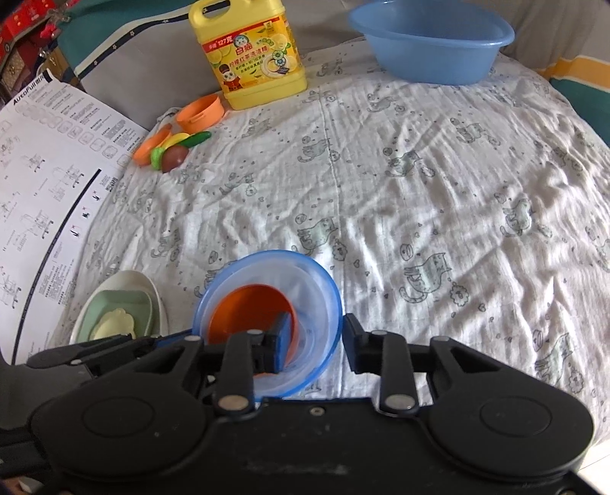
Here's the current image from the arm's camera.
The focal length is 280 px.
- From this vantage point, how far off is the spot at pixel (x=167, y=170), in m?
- Estimated at 0.400 m.
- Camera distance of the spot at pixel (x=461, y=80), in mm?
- About 321 mm from the camera.
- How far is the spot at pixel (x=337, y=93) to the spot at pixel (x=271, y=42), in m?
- Best guess: 0.135 m.
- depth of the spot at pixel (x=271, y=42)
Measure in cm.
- It's about 34.8 cm away.
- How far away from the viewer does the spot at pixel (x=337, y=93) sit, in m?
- Its depth is about 0.381 m.
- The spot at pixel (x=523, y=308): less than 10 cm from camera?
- no
